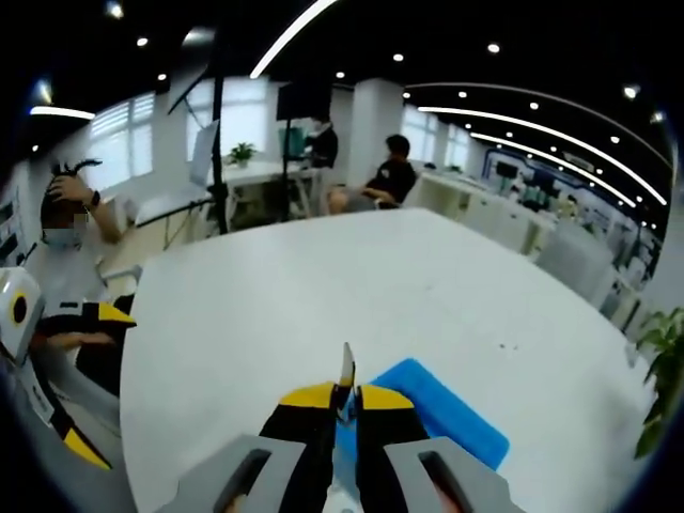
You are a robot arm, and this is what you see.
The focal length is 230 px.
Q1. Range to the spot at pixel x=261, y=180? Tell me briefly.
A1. It's 70.4 inches away.

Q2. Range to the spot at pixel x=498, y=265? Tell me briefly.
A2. It's 24.2 inches away.

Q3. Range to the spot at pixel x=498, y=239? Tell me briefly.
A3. It's 80.5 inches away.

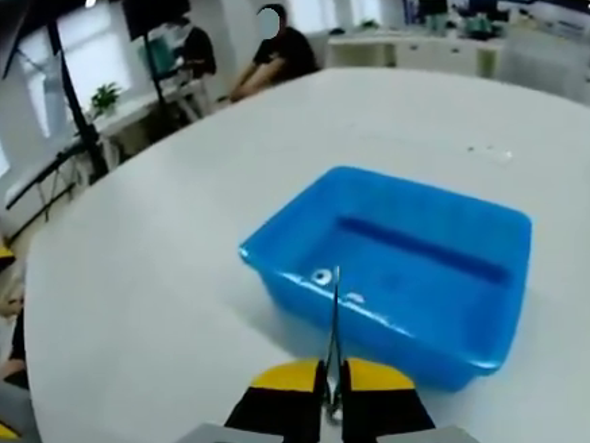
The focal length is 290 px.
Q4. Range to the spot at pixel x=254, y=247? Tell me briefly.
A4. It's 7.9 inches away.

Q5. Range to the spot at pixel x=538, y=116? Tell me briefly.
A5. It's 15.8 inches away.

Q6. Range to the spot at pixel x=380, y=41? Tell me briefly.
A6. It's 92.9 inches away.

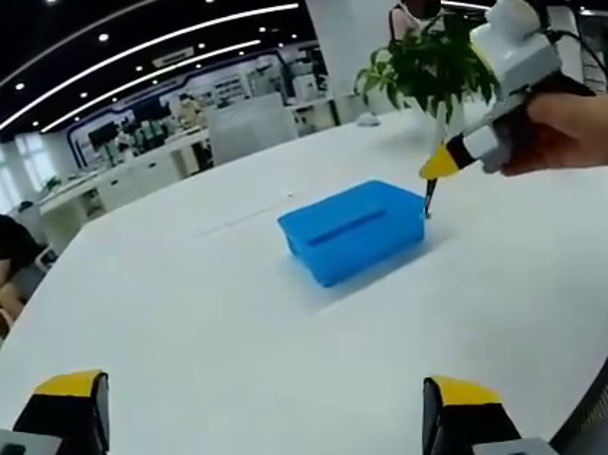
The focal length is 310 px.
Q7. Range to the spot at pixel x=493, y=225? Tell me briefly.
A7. It's 14.5 inches away.

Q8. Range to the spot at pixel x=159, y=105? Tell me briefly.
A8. It's 169.4 inches away.

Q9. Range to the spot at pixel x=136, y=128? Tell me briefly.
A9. It's 166.6 inches away.

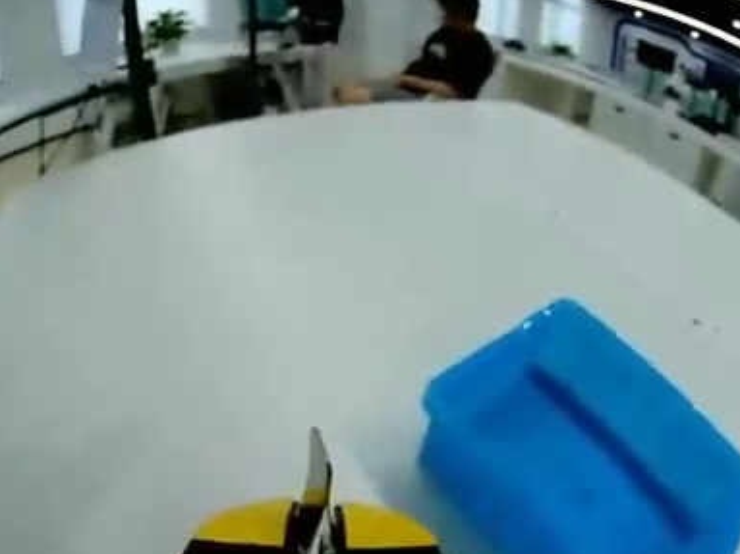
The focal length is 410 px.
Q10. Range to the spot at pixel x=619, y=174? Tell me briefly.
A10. It's 24.9 inches away.

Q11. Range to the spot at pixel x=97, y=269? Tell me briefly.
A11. It's 11.9 inches away.

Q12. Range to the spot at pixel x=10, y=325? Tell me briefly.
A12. It's 9.2 inches away.

